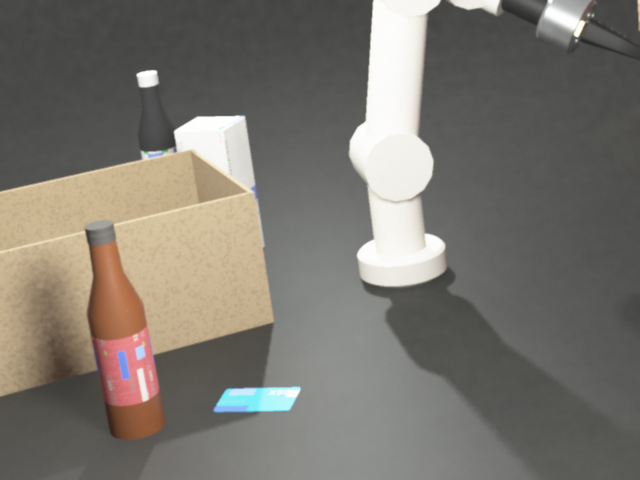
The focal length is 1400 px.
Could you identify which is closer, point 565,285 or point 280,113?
point 565,285

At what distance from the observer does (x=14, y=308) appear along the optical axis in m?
1.605

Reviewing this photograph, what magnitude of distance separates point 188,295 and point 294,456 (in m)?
0.352

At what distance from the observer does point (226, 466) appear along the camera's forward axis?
4.561ft

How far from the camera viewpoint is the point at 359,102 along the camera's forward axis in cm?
275.3

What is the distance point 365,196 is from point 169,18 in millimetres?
1987

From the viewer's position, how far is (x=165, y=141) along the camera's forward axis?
2137 millimetres

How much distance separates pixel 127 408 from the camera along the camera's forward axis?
146.2cm

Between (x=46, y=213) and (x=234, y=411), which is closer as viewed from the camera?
(x=234, y=411)

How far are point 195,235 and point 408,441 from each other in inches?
16.40

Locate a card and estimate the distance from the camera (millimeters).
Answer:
(257, 399), 1526 millimeters

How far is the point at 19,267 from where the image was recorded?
5.233 feet

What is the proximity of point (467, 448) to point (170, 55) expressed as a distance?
2.274 meters

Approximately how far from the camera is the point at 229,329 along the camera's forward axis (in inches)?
67.43

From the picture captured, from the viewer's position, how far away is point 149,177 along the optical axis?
189.2 cm

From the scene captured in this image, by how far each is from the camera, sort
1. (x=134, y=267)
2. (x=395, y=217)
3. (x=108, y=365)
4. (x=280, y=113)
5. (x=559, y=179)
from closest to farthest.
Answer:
(x=108, y=365) → (x=134, y=267) → (x=395, y=217) → (x=559, y=179) → (x=280, y=113)

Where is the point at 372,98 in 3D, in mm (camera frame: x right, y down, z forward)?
(66, -177, 1746)

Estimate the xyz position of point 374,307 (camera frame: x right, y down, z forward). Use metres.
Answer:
(0.068, 0.084, 1.735)
